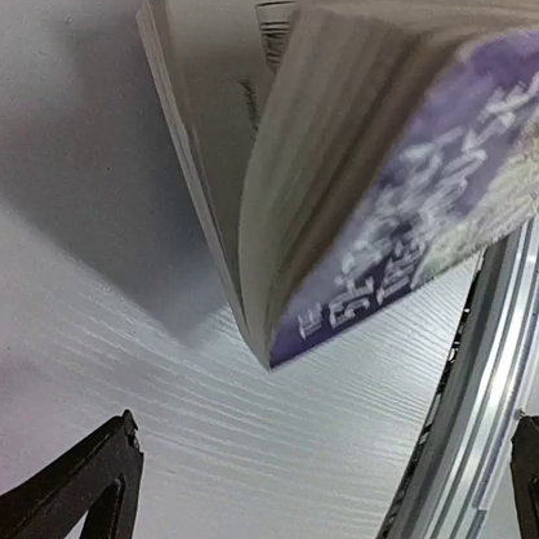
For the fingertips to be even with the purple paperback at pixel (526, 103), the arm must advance 1.9 cm.
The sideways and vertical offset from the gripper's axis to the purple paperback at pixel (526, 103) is 3.9 cm to the right and 7.5 cm up.
